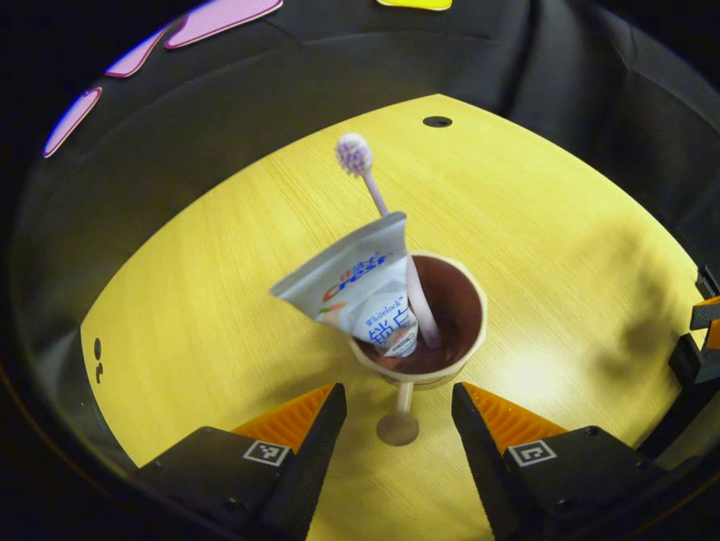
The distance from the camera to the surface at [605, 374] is 15 centimeters.
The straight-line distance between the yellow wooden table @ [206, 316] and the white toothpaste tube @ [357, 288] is 26 centimeters.
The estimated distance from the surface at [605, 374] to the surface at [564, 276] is 13 centimeters.
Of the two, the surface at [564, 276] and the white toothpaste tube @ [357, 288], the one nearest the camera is the white toothpaste tube @ [357, 288].
